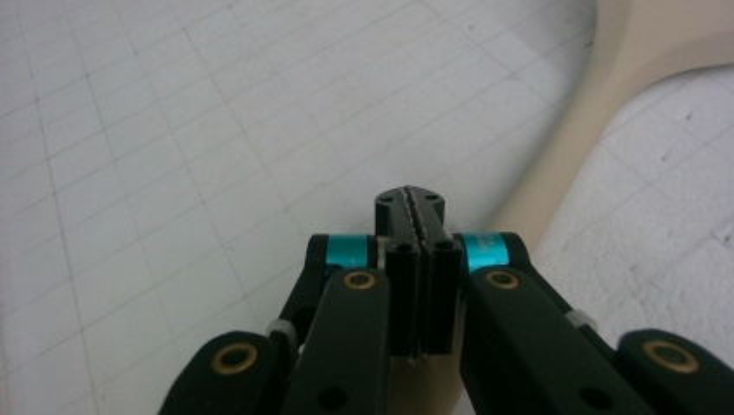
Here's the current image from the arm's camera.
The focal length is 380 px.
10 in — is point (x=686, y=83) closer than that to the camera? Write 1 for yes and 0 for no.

1

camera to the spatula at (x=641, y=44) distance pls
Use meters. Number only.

0.105

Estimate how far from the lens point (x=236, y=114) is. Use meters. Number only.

0.146

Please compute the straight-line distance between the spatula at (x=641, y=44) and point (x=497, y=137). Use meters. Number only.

0.045

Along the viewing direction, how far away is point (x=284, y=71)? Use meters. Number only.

0.154

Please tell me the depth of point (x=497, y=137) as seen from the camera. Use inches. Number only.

4.9

